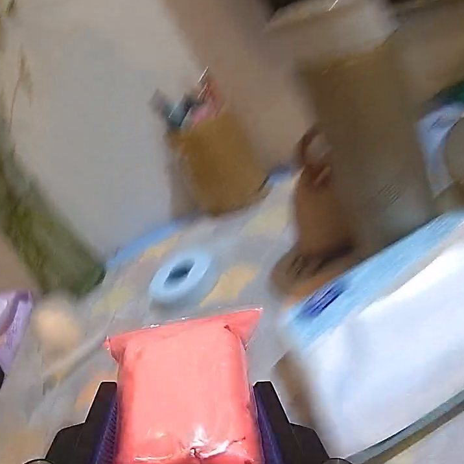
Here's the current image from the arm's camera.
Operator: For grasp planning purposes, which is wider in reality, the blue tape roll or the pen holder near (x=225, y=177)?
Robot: pen holder
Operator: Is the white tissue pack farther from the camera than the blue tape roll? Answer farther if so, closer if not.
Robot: closer
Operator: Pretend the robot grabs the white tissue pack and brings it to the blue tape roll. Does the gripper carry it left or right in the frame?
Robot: left
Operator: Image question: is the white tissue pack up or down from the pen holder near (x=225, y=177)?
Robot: down
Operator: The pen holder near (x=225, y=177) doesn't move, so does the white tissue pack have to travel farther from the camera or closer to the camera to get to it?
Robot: farther
